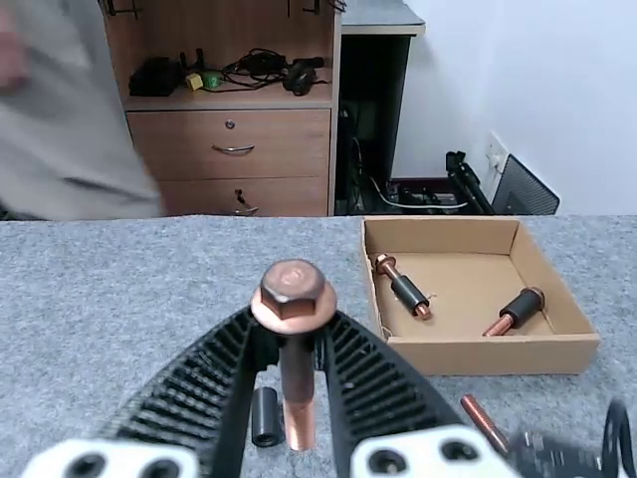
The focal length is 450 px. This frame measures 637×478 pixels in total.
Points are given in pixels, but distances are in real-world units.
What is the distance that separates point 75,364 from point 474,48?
139.0 cm

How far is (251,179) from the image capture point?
1.277 meters

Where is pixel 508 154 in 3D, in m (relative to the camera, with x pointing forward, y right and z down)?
(1.272, 0.566, -0.219)

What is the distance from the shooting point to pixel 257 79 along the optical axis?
1.289m

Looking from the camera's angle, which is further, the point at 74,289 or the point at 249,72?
the point at 249,72

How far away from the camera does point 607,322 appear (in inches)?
14.31

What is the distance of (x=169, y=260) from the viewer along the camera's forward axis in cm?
47.2

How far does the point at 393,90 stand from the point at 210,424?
61.52 inches

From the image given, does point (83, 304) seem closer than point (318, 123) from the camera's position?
Yes

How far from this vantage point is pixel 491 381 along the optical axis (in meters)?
0.324

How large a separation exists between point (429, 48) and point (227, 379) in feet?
4.922

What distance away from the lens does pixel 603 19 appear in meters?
0.862

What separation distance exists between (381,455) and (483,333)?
31.7cm

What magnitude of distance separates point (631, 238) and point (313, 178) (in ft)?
2.983

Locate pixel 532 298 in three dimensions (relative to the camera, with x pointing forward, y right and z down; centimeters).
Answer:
(37.1, 18.6, 5.3)

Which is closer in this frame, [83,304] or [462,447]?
[462,447]

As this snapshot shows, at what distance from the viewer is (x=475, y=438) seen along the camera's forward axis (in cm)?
7.6

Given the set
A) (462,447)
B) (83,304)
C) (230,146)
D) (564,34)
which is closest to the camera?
(462,447)

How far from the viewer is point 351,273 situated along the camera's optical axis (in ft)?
1.425

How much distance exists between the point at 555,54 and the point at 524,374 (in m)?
0.953

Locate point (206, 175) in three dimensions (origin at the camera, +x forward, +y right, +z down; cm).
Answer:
(126.0, -27.8, -16.0)

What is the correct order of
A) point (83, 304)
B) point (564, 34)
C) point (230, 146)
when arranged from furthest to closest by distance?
point (230, 146) > point (564, 34) > point (83, 304)

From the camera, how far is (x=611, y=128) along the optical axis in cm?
86.4
